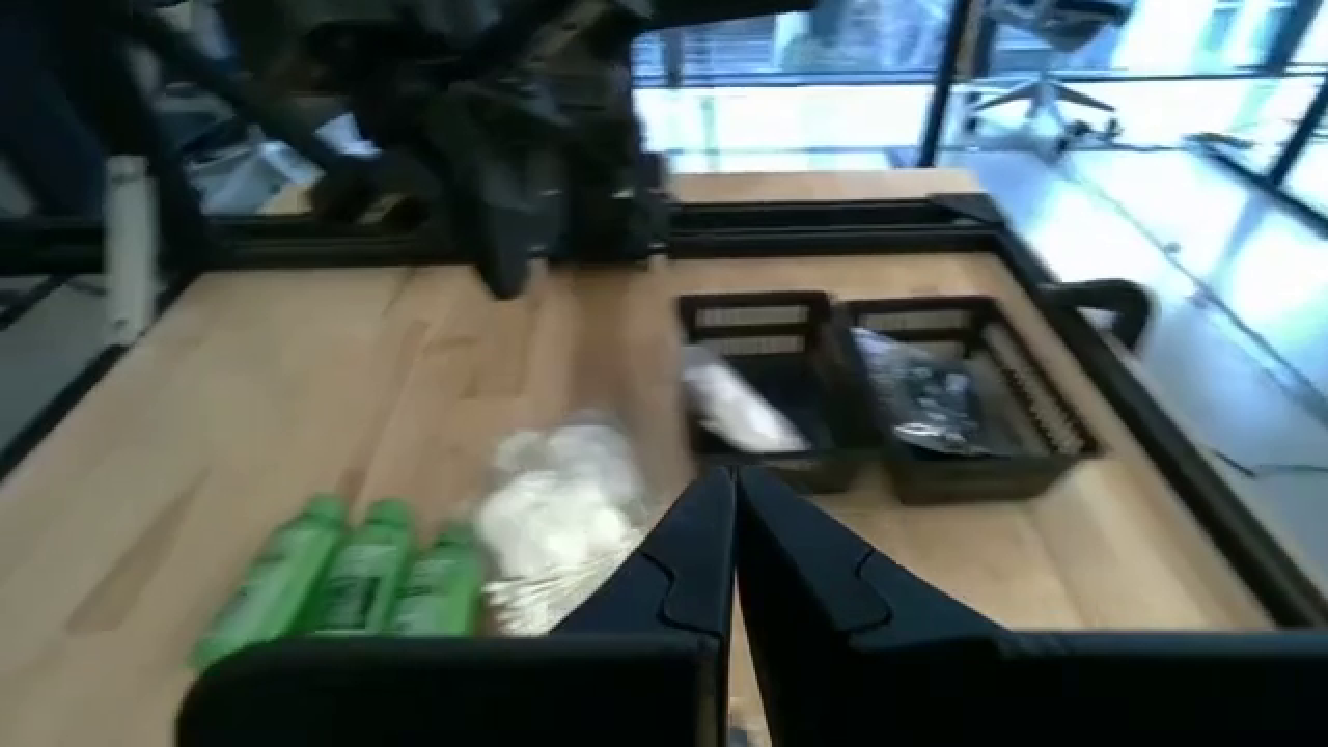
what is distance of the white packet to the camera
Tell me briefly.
37.9 centimeters from the camera.

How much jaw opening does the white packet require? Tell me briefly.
It measures about 3.6 centimeters.

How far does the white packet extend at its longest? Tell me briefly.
It measures roughly 7.5 centimeters.

